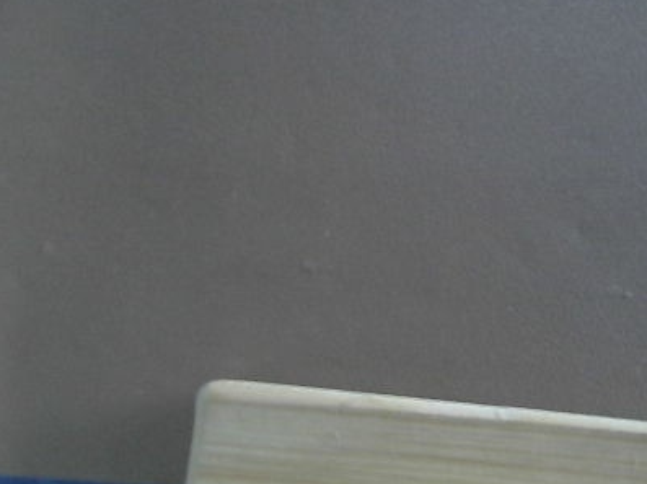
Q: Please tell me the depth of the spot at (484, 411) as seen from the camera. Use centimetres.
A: 16.0 centimetres from the camera.
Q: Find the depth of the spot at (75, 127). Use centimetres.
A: About 20.1 centimetres from the camera.
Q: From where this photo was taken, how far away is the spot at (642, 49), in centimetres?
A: Looks like 18.6 centimetres.
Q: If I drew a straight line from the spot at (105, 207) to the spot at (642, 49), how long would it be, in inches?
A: roughly 5.6 inches
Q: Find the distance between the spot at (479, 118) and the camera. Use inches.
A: The depth is 7.4 inches.
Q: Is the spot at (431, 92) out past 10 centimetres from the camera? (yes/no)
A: Yes.
